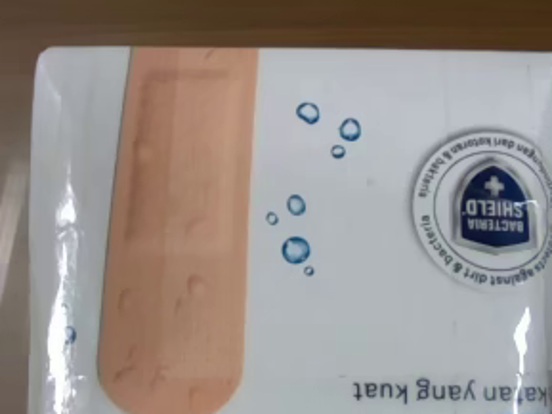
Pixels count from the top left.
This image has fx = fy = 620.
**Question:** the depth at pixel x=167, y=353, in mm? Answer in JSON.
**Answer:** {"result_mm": 79}

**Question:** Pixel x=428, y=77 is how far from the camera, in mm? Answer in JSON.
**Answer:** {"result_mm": 82}

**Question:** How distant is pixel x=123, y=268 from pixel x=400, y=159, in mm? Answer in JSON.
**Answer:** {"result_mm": 39}

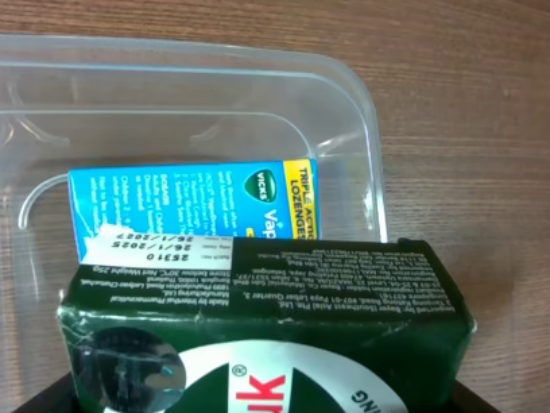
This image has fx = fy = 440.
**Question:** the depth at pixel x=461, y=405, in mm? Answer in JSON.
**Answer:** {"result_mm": 70}

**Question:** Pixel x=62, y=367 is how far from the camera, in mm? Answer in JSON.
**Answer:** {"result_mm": 187}

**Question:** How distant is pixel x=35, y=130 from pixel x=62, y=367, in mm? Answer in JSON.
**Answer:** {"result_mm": 106}

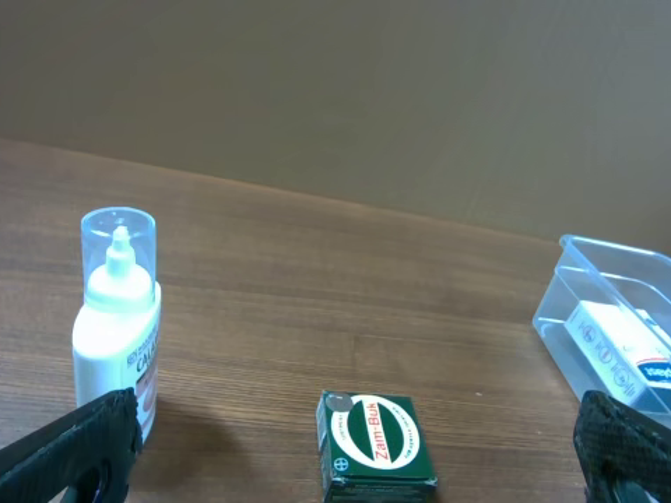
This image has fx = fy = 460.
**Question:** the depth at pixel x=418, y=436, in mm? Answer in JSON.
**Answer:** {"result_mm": 273}

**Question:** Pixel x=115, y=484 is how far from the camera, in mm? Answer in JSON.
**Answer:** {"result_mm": 89}

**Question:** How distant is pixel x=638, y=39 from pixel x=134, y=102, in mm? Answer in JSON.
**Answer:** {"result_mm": 611}

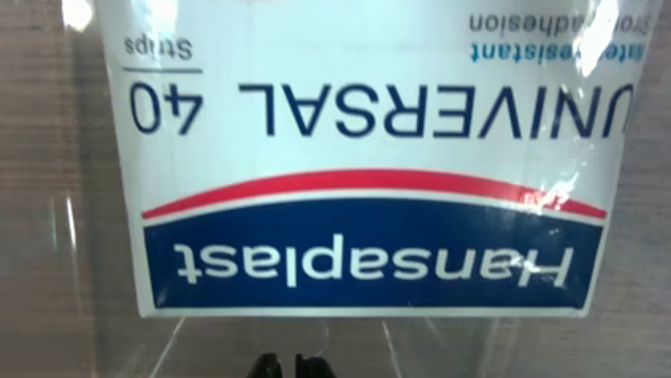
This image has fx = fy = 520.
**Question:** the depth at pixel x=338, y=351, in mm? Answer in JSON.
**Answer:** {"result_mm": 144}

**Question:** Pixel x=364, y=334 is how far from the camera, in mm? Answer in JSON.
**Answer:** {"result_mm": 143}

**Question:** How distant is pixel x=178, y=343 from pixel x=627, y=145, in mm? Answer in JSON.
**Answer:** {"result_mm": 126}

